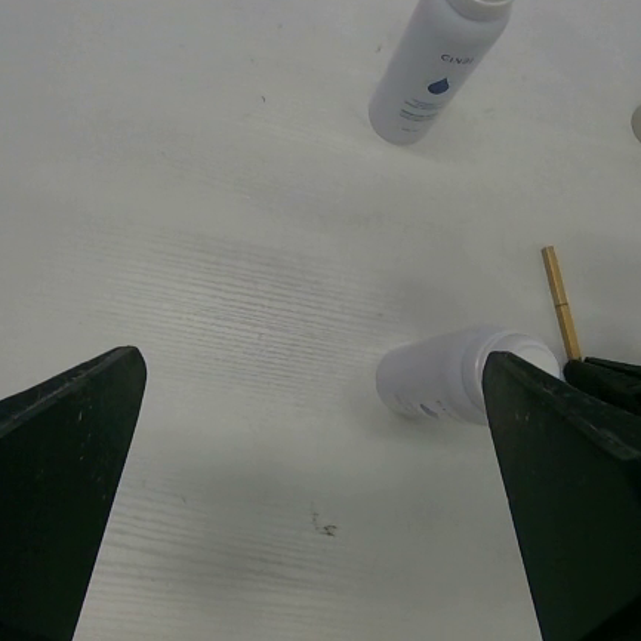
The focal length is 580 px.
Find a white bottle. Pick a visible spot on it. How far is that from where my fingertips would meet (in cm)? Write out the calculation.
Where the fingertips would meet: at (313, 361), depth ≈ 14.9 cm
White bottle: at (464, 11), depth ≈ 25.6 cm
Ahead = object depth − fingertip depth = 25.6 − 14.9 = 10.7 cm
Right of the fingertips ≈ 6.3 cm
Down from the fingertips ≈ -14.4 cm
Distance = √(ahead² + right² + down²) = √(10.7² + 6.3² + (-14.4)²) = 19.0 cm
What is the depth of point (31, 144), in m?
0.344
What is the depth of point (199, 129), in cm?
36.3
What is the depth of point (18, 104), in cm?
34.7
